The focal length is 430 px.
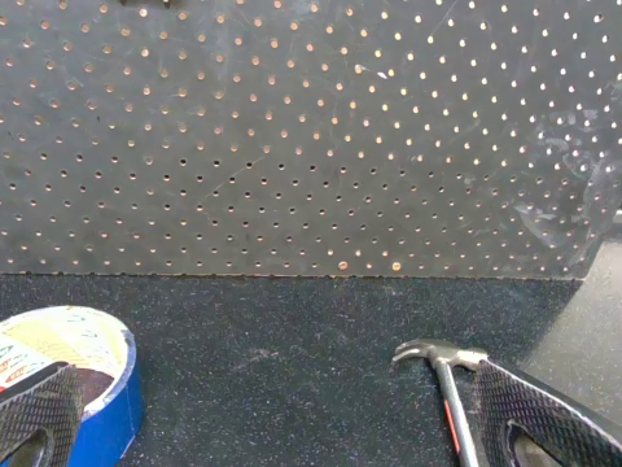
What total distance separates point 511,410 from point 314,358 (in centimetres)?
22.5

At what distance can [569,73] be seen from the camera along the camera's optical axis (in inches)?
13.37

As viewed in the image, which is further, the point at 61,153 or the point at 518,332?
the point at 518,332

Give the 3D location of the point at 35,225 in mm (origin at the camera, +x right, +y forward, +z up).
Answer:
(-220, 321, 7)

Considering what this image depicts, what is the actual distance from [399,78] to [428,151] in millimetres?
63

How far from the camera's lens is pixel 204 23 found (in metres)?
0.284

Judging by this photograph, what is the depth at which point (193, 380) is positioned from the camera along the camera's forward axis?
0.884ft

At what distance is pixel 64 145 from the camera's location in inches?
11.82

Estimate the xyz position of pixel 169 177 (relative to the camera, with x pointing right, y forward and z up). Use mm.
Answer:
(-111, 324, 44)

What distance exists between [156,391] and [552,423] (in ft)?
0.786

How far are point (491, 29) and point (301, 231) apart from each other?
206 millimetres

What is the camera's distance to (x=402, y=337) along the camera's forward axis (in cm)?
33.2

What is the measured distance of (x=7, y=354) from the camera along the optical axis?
0.222 metres

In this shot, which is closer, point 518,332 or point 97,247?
point 97,247

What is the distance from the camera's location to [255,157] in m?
0.329

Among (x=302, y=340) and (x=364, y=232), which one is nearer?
(x=302, y=340)

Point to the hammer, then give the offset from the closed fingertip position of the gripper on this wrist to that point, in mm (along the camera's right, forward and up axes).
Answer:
[451,397], offset (97, 180, -74)

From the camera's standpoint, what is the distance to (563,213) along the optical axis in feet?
1.310
